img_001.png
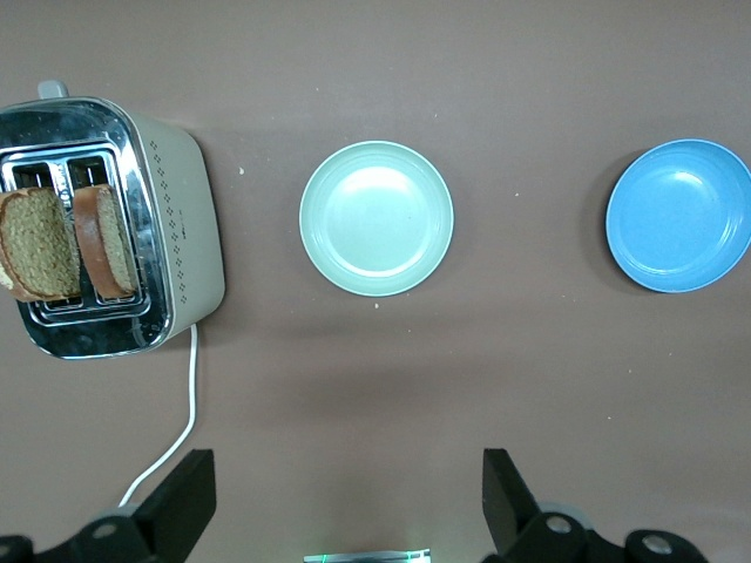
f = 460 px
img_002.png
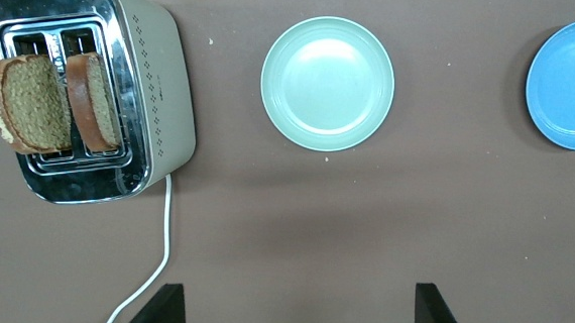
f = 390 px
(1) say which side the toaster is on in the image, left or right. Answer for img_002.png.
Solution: left
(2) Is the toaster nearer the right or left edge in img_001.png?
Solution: left
